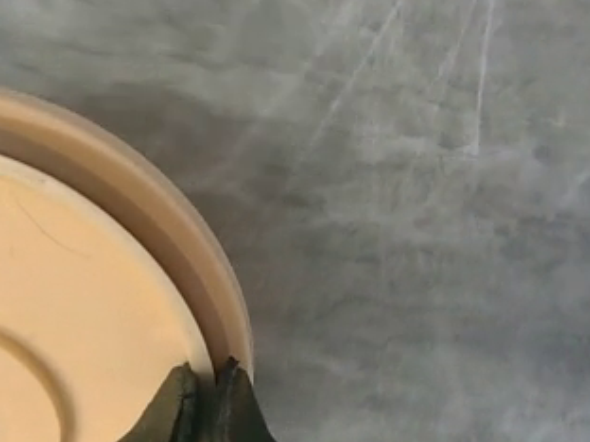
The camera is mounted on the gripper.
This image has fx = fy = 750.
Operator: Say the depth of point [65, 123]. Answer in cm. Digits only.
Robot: 12.8
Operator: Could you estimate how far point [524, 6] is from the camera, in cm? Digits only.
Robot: 16.0
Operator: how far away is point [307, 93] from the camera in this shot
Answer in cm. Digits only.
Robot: 17.1
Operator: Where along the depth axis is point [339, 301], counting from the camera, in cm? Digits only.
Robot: 18.5
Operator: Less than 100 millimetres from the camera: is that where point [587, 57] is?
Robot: No
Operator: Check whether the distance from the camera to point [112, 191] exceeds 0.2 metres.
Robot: No
